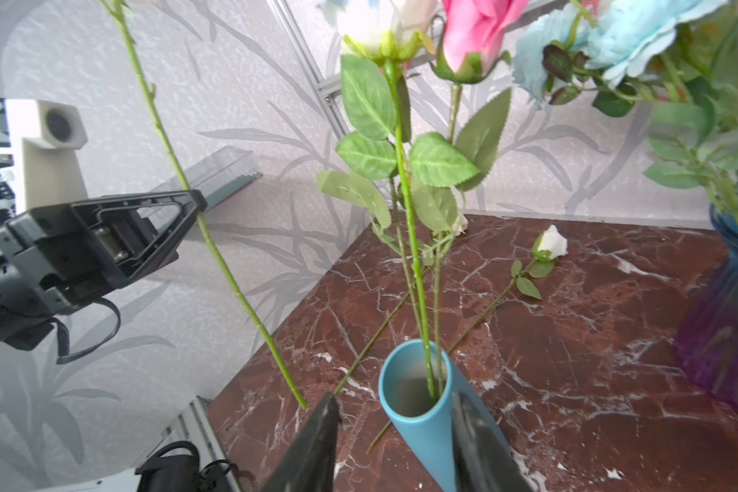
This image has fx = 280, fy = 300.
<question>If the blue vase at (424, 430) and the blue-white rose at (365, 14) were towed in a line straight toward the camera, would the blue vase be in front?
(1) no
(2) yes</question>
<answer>1</answer>
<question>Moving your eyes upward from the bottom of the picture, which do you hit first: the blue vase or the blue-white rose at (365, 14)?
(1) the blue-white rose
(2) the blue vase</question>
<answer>2</answer>
